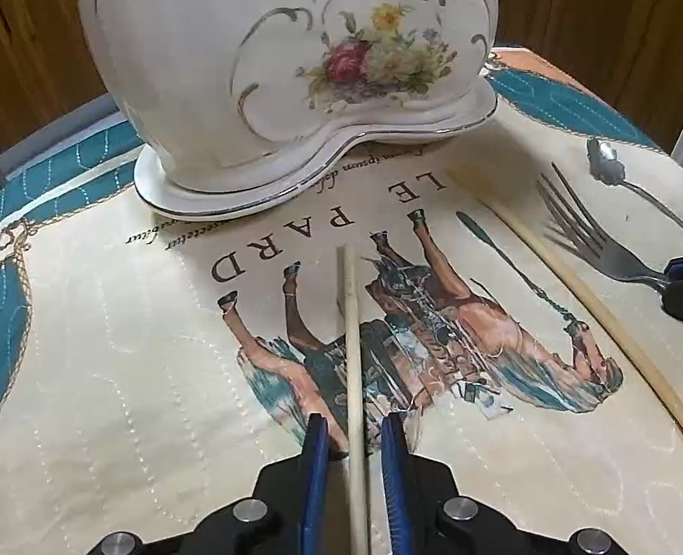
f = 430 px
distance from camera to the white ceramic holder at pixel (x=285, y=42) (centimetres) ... 12.0
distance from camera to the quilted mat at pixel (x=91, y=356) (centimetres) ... 14.5
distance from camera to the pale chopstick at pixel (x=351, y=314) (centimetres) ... 15.0
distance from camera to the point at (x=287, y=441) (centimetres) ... 12.3
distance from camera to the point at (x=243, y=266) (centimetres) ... 16.7
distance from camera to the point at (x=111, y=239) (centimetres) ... 18.2
